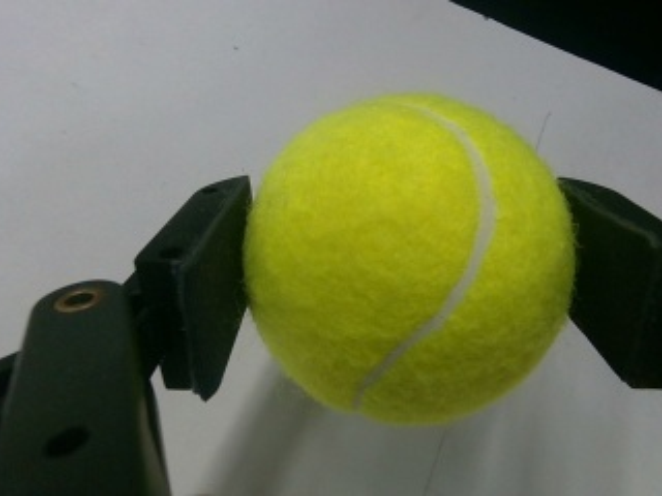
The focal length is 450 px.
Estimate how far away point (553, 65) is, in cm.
25.7
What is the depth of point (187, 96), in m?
0.193
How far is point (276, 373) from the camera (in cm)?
14.1
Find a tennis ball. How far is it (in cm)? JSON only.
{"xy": [410, 232], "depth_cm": 7.3}
